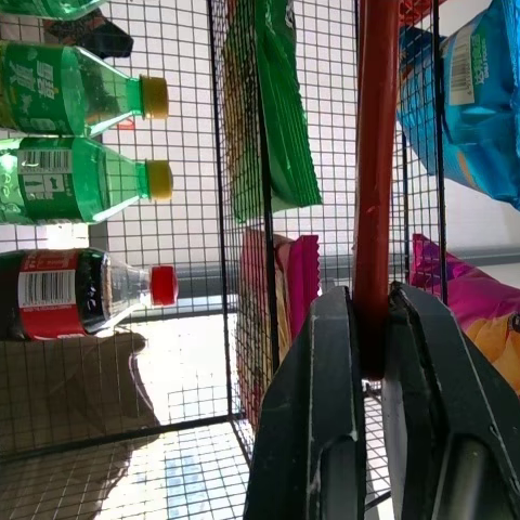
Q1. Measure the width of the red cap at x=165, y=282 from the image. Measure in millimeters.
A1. 18 millimeters

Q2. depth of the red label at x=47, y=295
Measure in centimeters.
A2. 26.3 centimeters

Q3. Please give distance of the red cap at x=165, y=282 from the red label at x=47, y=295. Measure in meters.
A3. 0.071 meters

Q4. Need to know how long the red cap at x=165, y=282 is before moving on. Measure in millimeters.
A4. 28 millimeters

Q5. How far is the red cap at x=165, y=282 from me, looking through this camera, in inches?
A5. 11.8 inches

